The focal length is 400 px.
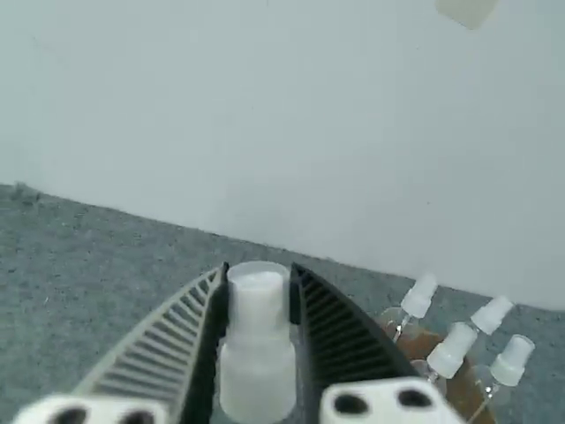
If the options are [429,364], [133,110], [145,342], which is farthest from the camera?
[133,110]

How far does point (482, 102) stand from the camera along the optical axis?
1.422 feet

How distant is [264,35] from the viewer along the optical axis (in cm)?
38.9

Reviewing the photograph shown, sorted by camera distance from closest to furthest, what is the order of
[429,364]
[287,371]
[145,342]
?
[145,342]
[287,371]
[429,364]

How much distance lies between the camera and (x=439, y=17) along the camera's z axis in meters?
0.387

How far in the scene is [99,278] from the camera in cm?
38.0

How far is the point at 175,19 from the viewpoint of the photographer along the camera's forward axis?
1.242 feet

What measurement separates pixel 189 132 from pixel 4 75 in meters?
0.188

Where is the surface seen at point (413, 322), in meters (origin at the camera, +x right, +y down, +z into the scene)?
(0.118, 0.096, 0.359)

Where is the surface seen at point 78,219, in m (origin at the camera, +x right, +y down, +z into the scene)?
(-0.220, 0.003, 0.431)

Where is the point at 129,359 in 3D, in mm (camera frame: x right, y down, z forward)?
(-32, 30, 85)

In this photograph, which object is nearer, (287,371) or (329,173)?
(287,371)

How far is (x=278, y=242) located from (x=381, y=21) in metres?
0.277

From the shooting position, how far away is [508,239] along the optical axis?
0.543 meters

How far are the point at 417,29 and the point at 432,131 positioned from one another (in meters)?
0.111

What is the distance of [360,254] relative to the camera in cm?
54.1

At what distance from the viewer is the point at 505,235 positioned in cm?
53.8

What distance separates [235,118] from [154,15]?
12.1cm

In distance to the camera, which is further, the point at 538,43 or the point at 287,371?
the point at 538,43

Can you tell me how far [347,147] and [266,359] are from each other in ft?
1.186

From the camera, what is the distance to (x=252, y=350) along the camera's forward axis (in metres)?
0.127

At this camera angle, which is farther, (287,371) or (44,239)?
(44,239)

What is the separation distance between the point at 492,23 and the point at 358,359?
1.377 ft
